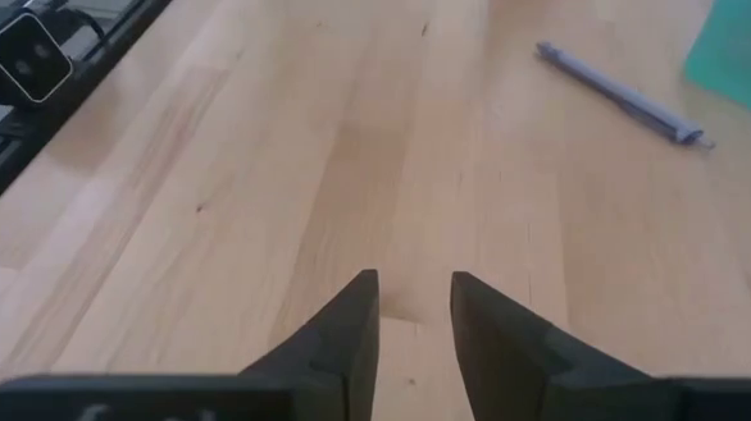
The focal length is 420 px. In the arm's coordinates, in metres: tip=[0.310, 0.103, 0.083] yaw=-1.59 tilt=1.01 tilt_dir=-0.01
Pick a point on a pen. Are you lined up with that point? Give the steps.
Pen: at (681, 131)
Going straight down, the gripper lands at: (407, 397)
Offset right in the image ≈ 0.184 m
Offset up in the image ≈ 0.162 m
Image right, in the arm's axes = (cos(yaw), sin(yaw)) = (cos(-1.59), sin(-1.59)) = (-0.019, -1.000)
Image up, in the arm's axes = (-sin(yaw), cos(yaw)) = (1.000, -0.019)
Move = offset right × image right + offset up × image up = 0.184 × (-0.019, -1.000) + 0.162 × (1.000, -0.019) = (0.159, -0.187) m
Target = tip + move = (0.310, 0.103) + (0.159, -0.187) = (0.469, -0.084) m
Distance to move = √(0.159² + (-0.187)²) = 0.245 m
Lined up (within 0.02 m)? 0.245 ≥ 0.02, so no
